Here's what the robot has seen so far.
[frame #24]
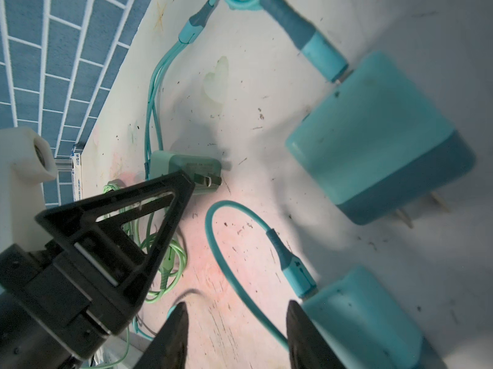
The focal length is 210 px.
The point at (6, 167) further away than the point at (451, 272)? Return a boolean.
true
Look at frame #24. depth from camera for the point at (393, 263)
9.8 centimetres
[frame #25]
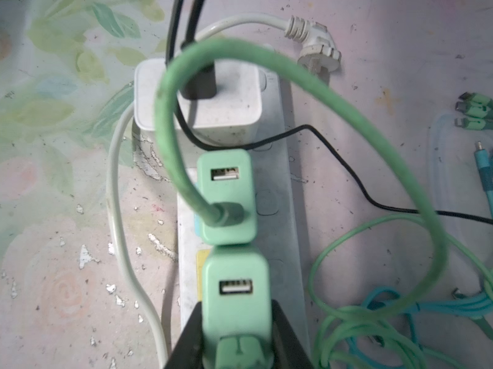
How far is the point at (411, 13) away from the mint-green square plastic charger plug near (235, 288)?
28.3 centimetres
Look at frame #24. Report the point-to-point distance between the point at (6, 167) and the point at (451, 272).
22.8 centimetres
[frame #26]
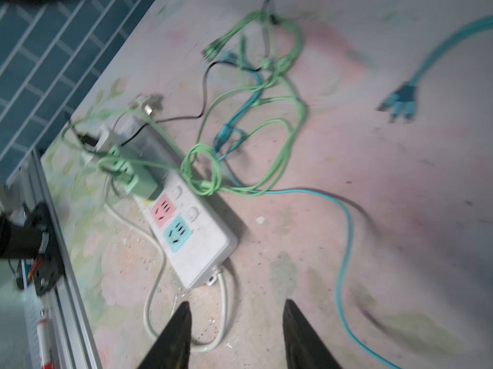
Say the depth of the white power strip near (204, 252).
23.7 centimetres
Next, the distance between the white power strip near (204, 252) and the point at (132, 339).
17.3 centimetres
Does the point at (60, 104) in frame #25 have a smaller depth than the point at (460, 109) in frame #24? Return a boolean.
false
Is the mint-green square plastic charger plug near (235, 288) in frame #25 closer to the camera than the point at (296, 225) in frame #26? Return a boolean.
true
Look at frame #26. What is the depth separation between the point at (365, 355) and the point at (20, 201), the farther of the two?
30.0 centimetres
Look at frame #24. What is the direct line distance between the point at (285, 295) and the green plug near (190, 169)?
10.3 centimetres
